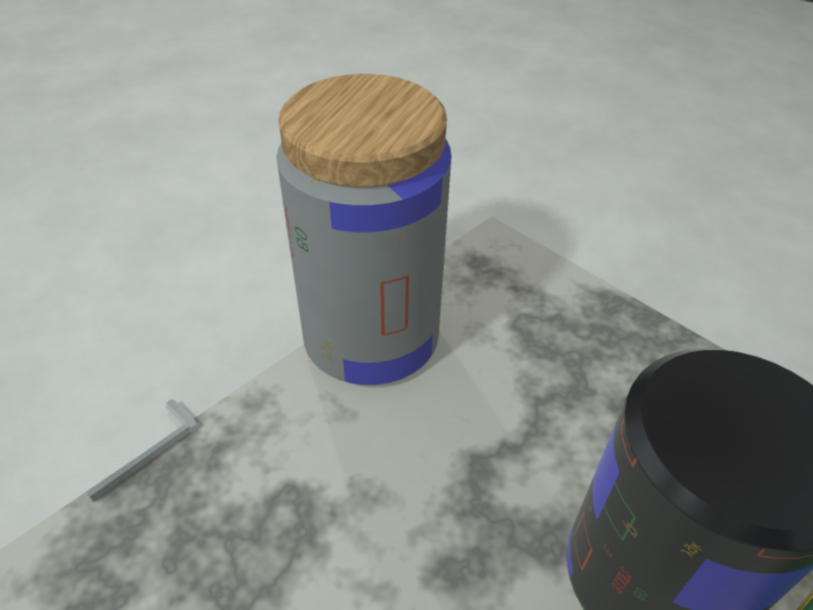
> With the gripper opened to 6 inches, will the jar fit between the fingers? (Y/N)
Y.
> Checking: how far is the jar from my camera right now? Reply in plain English.
Depth: 10.6 inches.
> What's the physical length of the jar? Reply in plain English.
Probably 6.0 inches.
